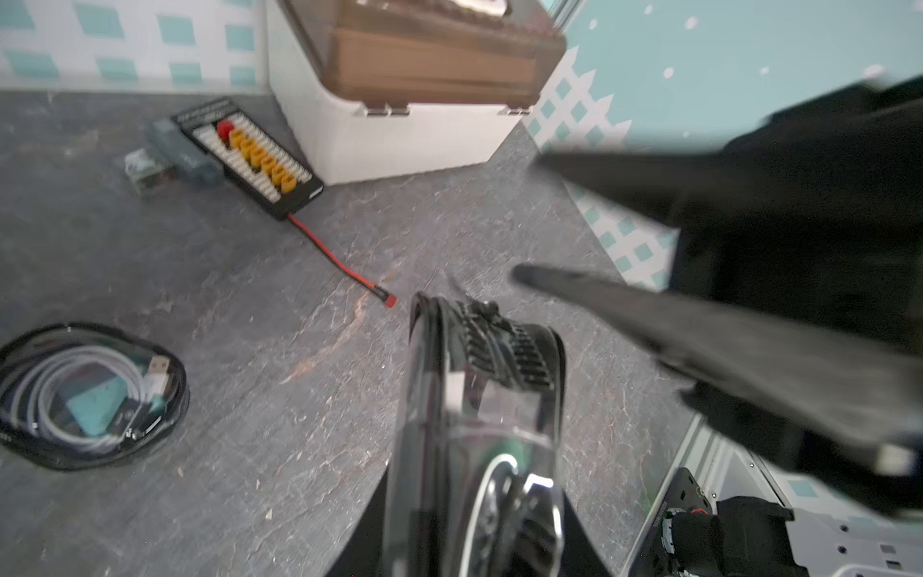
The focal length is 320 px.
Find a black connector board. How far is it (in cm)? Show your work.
Position in the image: (277, 179)
Opposite edges: (227, 176), (266, 132)
Size in the image = sqrt((266 - 227)^2 + (176 - 132)^2) = 59 px
Actual size: about 6.9 cm
Distance from the camera = focal length * actual size / size in the image = 320 * 6.9 / 59 = 37.4 cm
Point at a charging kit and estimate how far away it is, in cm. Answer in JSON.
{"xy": [94, 391], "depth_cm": 22.4}
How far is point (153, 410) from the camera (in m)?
0.229
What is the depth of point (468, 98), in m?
0.404
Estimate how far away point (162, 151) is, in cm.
31.4
